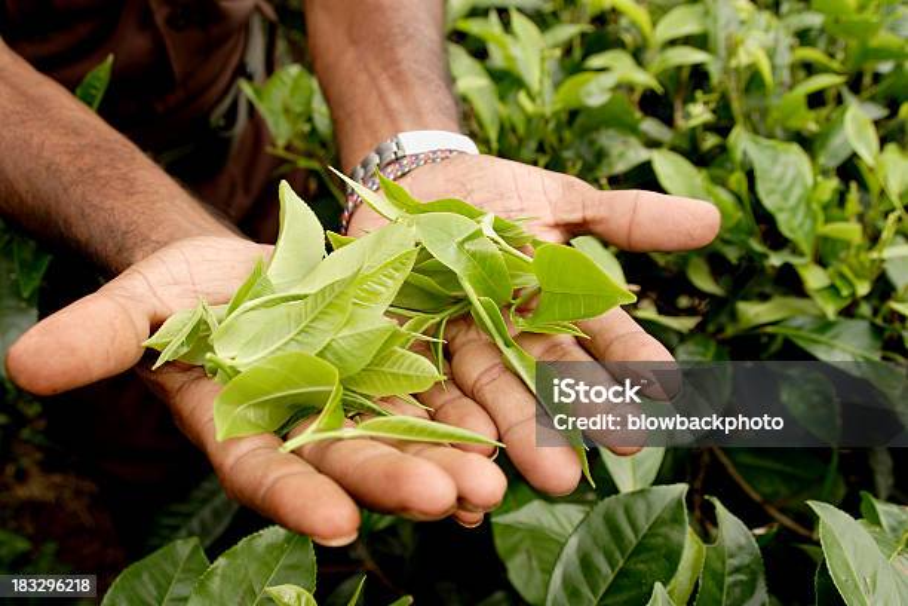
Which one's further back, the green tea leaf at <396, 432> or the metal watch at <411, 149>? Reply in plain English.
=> Between the green tea leaf at <396, 432> and the metal watch at <411, 149>, the object deeper in the scene is the metal watch.
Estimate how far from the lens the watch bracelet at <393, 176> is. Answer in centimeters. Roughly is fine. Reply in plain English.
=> The distance from the camera to the watch bracelet at <393, 176> is 74 cm.
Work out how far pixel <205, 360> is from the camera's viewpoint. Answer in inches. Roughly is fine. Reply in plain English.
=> The camera sees pixel <205, 360> at a depth of 23 in.
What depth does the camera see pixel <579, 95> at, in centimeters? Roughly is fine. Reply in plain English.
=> The depth of pixel <579, 95> is 74 cm.
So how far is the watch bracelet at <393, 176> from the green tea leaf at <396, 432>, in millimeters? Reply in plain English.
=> The estimated distance from the green tea leaf at <396, 432> to the watch bracelet at <393, 176> is 228 mm.
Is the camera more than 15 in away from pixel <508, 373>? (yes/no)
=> yes
